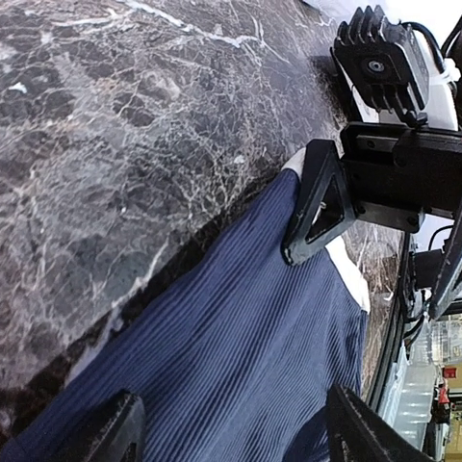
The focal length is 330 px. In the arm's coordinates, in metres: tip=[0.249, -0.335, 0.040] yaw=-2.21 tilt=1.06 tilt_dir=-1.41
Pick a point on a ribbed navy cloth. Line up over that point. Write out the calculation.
Ribbed navy cloth: at (232, 360)
Spot straight below the gripper: (187, 397)
Gap right in the picture ≈ 0.027 m
Gap up in the picture ≈ 0.011 m
Picture right, in the arm's axes = (cos(yaw), sin(yaw)) = (cos(-2.21), sin(-2.21)) = (-0.597, -0.803)
Picture up, in the arm's axes = (-sin(yaw), cos(yaw)) = (0.803, -0.597)
Move = gap right × picture right + gap up × picture up = 0.027 × (-0.597, -0.803) + 0.011 × (0.803, -0.597) = (-0.007, -0.028) m
Goal = tip + move = (0.249, -0.335) + (-0.007, -0.028) = (0.242, -0.363) m
Distance to move = √((-0.007)² + (-0.028)²) = 0.029 m
Lined up before the move (within 0.02 m)? 0.029 ≥ 0.02, so no
